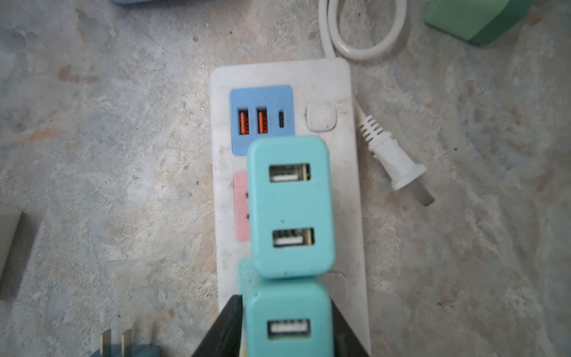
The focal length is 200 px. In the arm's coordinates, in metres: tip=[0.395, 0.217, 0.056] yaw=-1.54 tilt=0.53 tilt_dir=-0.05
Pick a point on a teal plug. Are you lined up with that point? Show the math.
Teal plug: at (296, 319)
Going straight down, the gripper lands at: (278, 303)
Offset right in the image ≈ 0.004 m
Offset up in the image ≈ 0.008 m (as if seen from straight overhead; perspective puts the point's pixel below the landing spot)
Image right, in the arm's axes = (cos(yaw), sin(yaw)) = (cos(-1.54), sin(-1.54)) = (0.031, -1.000)
Image up, in the arm's axes = (-sin(yaw), cos(yaw)) = (1.000, 0.031)
Move = offset right × image right + offset up × image up = 0.004 × (0.031, -1.000) + 0.008 × (1.000, 0.031) = (0.008, -0.004) m
Target = tip + move = (0.395, 0.217) + (0.008, -0.004) = (0.403, 0.213) m
Distance to move = √(0.008² + (-0.004)²) = 0.009 m
Lined up (within 0.02 m)? 0.009 < 0.02, so yes
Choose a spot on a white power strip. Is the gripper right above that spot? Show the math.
White power strip: at (318, 79)
Going straight down, the gripper lands at: (278, 303)
Offset right in the image ≈ 0.024 m
Offset up in the image ≈ 0.113 m
Image right, in the arm's axes = (cos(yaw), sin(yaw)) = (cos(-1.54), sin(-1.54)) = (0.031, -1.000)
Image up, in the arm's axes = (-sin(yaw), cos(yaw)) = (1.000, 0.031)
Move = offset right × image right + offset up × image up = 0.024 × (0.031, -1.000) + 0.113 × (1.000, 0.031) = (0.114, -0.020) m
Target = tip + move = (0.395, 0.217) + (0.114, -0.020) = (0.509, 0.197) m
Distance to move = √(0.114² + (-0.020)²) = 0.116 m
Lined up (within 0.02 m)? 0.116 ≥ 0.02, so no
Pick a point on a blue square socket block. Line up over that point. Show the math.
Blue square socket block: at (270, 98)
Going straight down, the gripper lands at: (278, 303)
Offset right in the image ≈ -0.005 m
Offset up in the image ≈ 0.100 m
Image right, in the arm's axes = (cos(yaw), sin(yaw)) = (cos(-1.54), sin(-1.54)) = (0.031, -1.000)
Image up, in the arm's axes = (-sin(yaw), cos(yaw)) = (1.000, 0.031)
Move = offset right × image right + offset up × image up = -0.005 × (0.031, -1.000) + 0.100 × (1.000, 0.031) = (0.100, 0.008) m
Target = tip + move = (0.395, 0.217) + (0.100, 0.008) = (0.495, 0.225) m
Distance to move = √(0.100² + 0.008²) = 0.100 m
Lined up before moving (within 0.02 m)? 0.100 ≥ 0.02, so no
